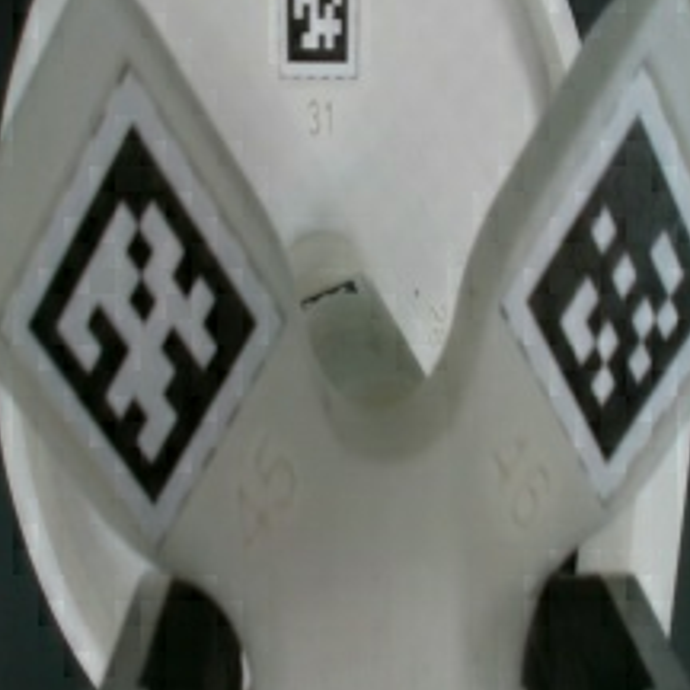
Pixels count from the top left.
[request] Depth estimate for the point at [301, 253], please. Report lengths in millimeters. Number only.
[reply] 172
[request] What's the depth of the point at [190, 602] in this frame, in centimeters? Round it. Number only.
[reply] 7
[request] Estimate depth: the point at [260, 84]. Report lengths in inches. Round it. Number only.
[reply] 6
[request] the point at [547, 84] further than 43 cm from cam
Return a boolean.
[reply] False
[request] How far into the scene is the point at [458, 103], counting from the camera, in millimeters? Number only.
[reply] 175
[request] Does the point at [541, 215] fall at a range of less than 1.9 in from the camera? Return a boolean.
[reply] False
